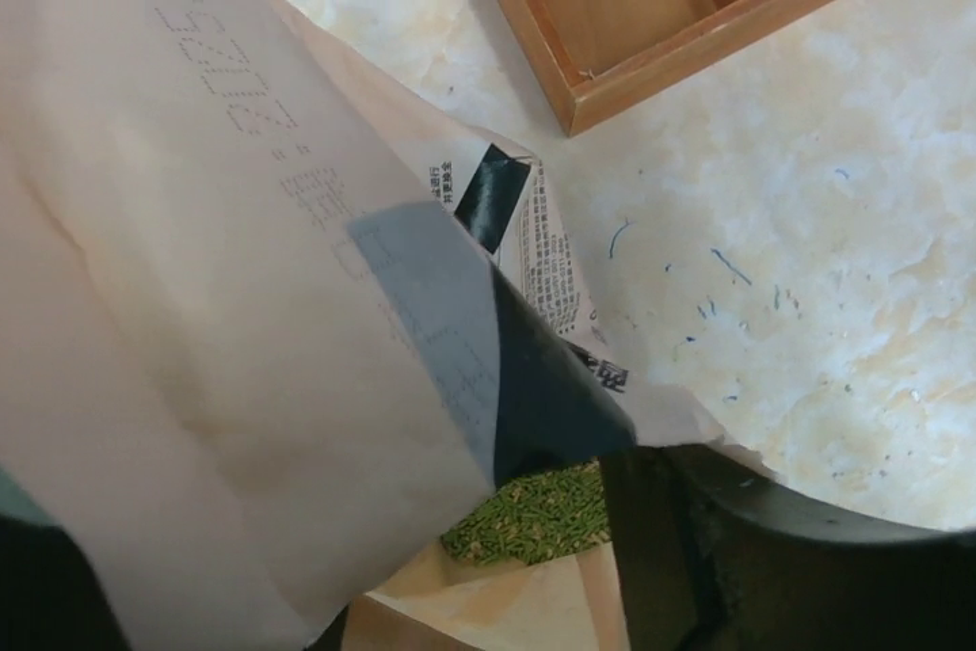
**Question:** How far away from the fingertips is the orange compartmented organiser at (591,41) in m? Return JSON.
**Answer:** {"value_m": 0.205}

